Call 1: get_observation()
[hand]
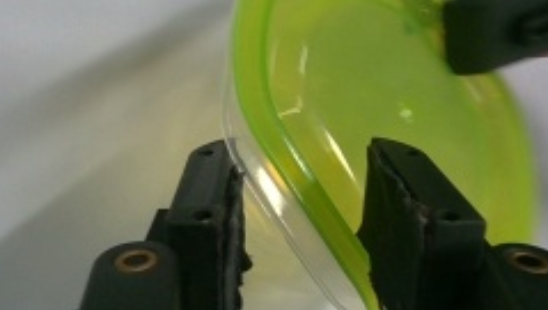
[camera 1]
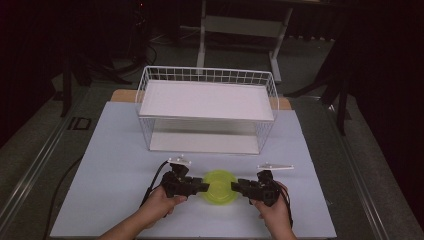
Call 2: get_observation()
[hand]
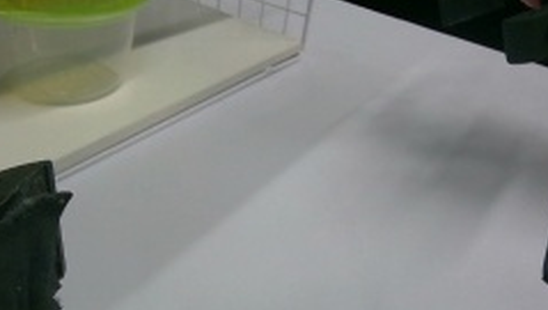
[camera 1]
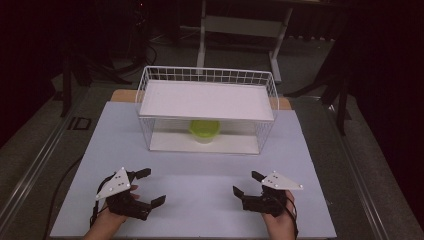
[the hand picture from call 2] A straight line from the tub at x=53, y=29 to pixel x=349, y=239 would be 0.19 m long.
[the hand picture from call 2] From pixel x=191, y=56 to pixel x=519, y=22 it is 0.23 m.
